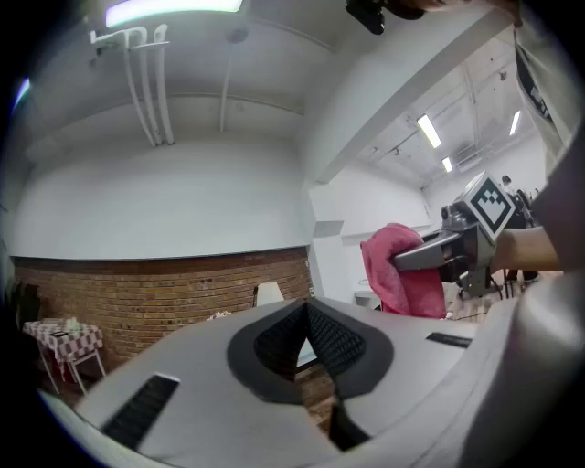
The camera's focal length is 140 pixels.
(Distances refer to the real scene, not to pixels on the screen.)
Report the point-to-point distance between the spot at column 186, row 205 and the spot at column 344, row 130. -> around 1606mm
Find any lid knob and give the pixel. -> This photo doesn't show any lid knob.
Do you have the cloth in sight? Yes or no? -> yes
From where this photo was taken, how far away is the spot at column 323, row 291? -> around 1333mm
